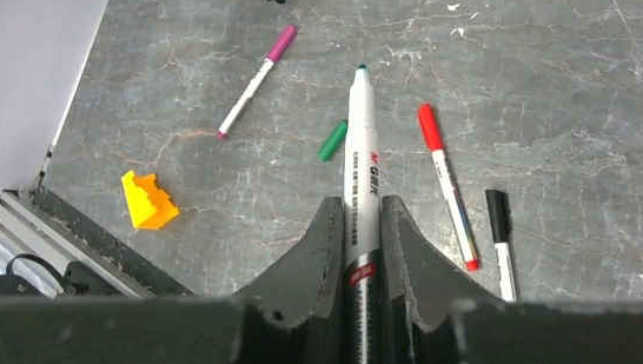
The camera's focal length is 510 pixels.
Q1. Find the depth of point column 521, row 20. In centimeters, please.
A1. Approx. 39.4 centimeters.

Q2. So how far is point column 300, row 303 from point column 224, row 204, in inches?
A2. Approx. 19.0 inches.

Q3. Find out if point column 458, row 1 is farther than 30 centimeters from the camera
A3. Yes.

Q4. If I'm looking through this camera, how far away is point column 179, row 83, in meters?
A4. Approx. 0.611 meters.

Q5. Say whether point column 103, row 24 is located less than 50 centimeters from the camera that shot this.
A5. No.

